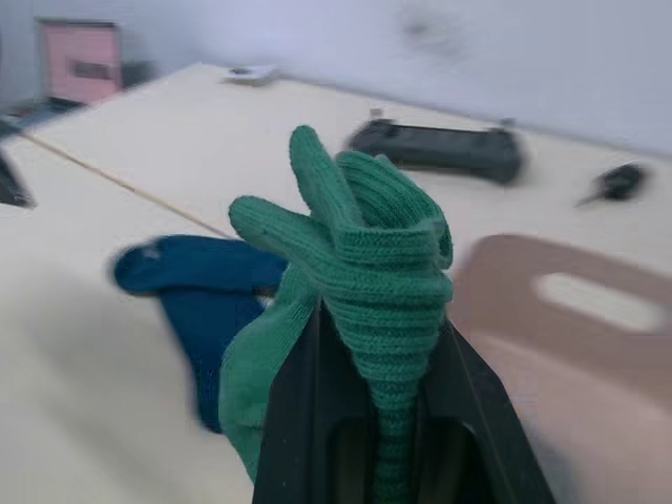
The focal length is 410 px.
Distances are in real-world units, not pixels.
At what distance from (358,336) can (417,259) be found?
14mm

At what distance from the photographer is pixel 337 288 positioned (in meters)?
0.06

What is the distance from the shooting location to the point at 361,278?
6.1cm

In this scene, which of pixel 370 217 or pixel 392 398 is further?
pixel 370 217

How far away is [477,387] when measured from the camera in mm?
62

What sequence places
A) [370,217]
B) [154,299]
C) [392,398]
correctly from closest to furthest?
[392,398] < [370,217] < [154,299]

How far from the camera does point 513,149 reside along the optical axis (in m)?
0.51

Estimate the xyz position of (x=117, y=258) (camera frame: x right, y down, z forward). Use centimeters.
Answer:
(-22.3, 1.0, 41.7)

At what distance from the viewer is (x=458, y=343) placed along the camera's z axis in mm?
70

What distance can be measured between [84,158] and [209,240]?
1.014 ft

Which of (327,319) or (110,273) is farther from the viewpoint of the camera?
(110,273)

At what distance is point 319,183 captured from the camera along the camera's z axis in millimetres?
74

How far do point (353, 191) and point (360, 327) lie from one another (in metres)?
0.03

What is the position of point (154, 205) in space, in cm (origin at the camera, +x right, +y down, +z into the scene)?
(-21.8, -5.3, 49.3)

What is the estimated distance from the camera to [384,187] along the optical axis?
0.08 metres

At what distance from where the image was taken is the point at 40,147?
619 millimetres

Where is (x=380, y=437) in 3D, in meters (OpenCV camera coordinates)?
(0.007, 0.028, 0.061)

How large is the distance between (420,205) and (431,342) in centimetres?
3.0

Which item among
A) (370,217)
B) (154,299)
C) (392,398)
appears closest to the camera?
(392,398)

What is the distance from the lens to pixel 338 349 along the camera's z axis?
67mm
